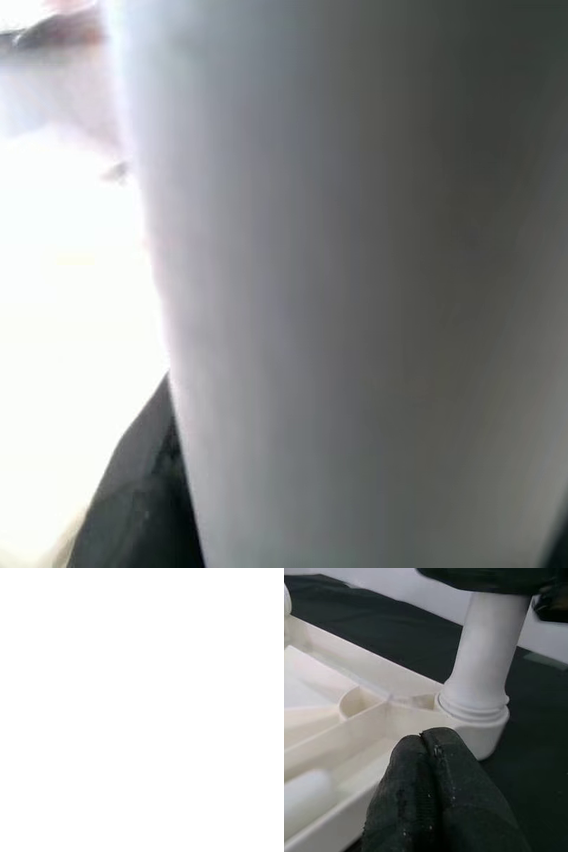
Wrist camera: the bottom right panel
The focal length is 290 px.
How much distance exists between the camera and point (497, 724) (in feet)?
0.666

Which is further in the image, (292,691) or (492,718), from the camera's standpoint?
(292,691)

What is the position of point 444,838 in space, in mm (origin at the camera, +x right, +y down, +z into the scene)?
(4, 27, 60)

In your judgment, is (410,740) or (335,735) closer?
(410,740)

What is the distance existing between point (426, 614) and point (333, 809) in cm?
46.4

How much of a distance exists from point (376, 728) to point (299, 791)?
72 millimetres

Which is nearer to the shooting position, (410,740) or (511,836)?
(511,836)

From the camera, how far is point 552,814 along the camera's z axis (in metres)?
0.193

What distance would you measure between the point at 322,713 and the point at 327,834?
0.308 ft

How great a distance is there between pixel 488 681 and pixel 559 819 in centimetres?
10.0

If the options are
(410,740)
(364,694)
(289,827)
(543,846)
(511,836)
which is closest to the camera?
(511,836)

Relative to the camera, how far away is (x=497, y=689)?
0.199m

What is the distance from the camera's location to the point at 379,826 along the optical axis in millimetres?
61

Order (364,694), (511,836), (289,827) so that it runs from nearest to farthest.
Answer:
(511,836)
(289,827)
(364,694)

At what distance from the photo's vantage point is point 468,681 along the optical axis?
197mm

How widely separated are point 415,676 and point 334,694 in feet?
0.243

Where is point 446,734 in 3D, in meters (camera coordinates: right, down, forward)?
(0.006, 0.007, 0.086)

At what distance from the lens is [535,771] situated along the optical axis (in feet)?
0.731

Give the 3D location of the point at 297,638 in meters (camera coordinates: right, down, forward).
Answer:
(-0.154, -0.085, 0.339)

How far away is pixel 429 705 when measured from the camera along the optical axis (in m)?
0.219

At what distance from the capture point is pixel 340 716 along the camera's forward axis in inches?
7.92

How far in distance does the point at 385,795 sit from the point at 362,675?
0.766 ft

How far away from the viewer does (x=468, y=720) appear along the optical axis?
20.2 cm
